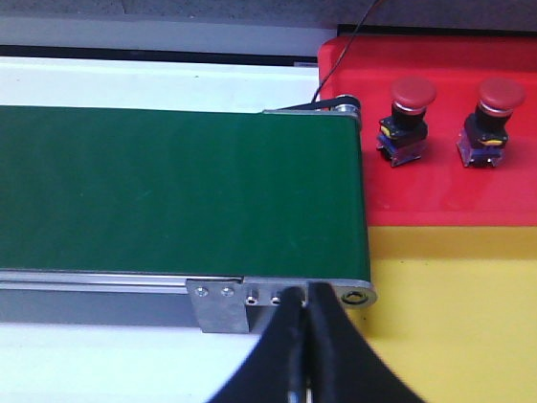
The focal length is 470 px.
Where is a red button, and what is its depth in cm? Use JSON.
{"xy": [413, 92], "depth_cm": 38.1}
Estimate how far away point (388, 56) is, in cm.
51.8
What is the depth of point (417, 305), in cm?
34.2
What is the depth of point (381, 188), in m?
0.415
